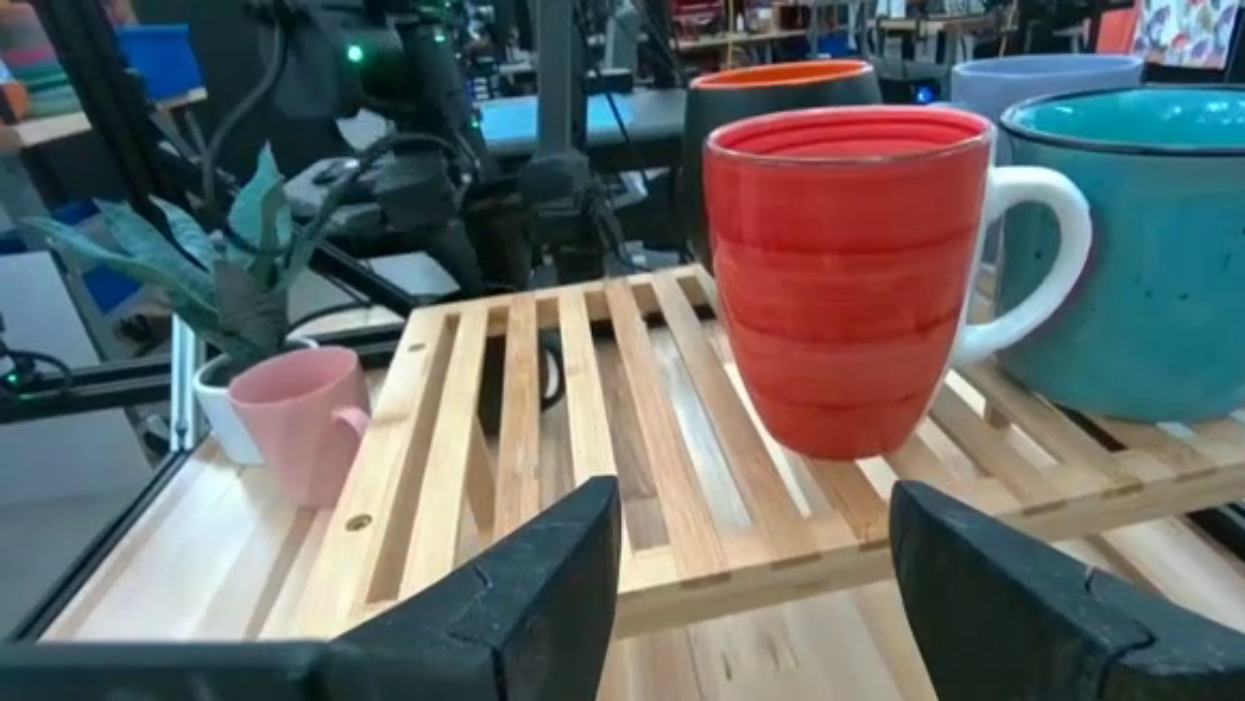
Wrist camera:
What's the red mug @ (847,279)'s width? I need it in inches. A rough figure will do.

It measures about 5 inches.

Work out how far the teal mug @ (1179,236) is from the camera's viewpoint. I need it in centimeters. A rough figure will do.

That's 21 centimeters.

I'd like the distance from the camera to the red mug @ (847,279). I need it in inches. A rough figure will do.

Close to 8 inches.

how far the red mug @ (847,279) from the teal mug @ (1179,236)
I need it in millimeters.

~108 millimeters

